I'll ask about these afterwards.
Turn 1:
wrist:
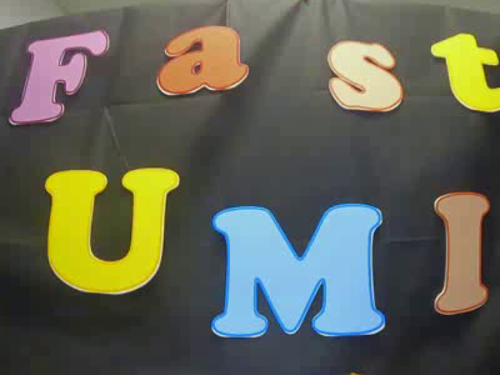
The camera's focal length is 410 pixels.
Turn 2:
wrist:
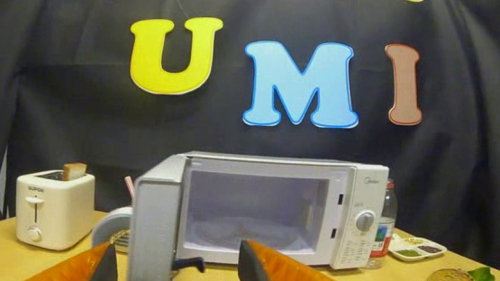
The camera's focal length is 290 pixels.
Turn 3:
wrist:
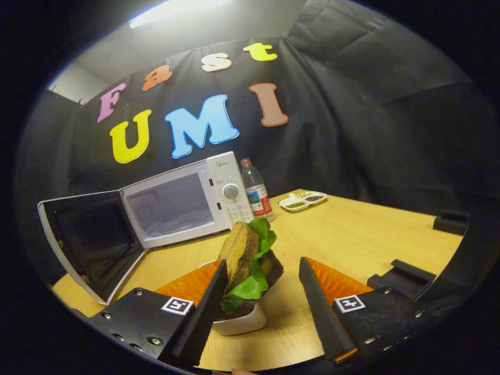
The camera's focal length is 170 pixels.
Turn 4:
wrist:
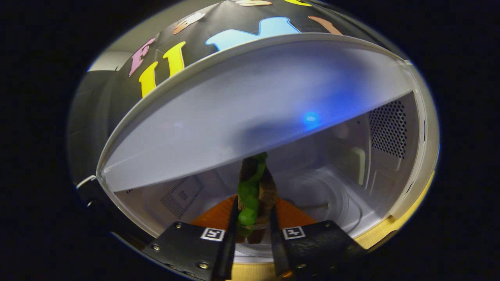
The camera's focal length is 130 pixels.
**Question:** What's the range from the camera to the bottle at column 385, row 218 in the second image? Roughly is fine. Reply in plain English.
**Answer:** 52 centimetres from the camera.

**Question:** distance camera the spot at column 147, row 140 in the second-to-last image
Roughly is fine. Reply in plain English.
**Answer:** Close to 75 centimetres.

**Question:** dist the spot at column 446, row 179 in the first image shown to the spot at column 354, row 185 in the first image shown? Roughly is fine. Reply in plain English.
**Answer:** Approximately 22 centimetres.

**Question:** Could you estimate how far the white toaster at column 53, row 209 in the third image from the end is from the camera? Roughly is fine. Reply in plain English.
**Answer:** Depth: 44 centimetres.

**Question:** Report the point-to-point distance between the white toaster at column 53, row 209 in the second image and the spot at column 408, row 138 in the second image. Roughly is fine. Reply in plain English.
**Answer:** My estimate is 99 centimetres.

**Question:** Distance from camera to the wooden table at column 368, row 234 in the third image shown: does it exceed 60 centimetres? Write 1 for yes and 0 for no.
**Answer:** 0

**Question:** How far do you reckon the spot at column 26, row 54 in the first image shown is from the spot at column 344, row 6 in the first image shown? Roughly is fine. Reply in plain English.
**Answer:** I'd say 94 centimetres.

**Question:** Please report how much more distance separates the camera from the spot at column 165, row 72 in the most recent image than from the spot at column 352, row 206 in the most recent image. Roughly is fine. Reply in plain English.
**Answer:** The gap is 21 centimetres.

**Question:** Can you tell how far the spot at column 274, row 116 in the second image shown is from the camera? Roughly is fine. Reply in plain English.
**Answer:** Somewhere near 86 centimetres.

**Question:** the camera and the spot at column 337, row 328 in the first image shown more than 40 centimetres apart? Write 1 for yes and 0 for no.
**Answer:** 1

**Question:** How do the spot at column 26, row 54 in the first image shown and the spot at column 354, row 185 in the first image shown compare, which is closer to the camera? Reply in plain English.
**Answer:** It's the spot at column 354, row 185 in the first image shown.

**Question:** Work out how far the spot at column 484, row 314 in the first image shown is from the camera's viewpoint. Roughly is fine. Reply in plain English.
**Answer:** It's about 76 centimetres away.

